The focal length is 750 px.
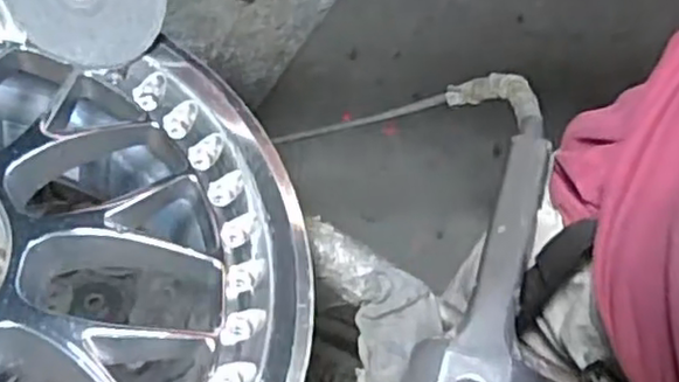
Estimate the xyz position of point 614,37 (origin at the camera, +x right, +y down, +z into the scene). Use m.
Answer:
(0.469, -0.269, 1.357)

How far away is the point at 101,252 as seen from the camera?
0.428 metres

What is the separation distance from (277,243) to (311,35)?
0.968m

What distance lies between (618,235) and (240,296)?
207 millimetres

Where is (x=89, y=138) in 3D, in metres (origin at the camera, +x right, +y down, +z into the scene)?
(-0.162, -0.034, 0.467)

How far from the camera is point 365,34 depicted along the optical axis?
4.482ft

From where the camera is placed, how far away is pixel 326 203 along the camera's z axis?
128.1cm

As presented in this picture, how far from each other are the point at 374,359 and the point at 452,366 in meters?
0.075

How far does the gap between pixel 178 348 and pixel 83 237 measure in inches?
3.31

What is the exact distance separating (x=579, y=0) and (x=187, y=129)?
1102 mm

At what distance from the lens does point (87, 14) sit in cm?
49.5

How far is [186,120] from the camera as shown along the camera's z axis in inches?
19.82

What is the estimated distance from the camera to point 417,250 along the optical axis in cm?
126.6

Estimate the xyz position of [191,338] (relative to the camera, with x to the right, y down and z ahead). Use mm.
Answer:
(-83, 80, 409)

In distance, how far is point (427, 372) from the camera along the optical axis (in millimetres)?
504

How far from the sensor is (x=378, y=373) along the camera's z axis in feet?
1.788

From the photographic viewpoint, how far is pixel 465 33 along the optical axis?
1373 millimetres

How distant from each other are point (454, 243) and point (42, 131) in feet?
2.946
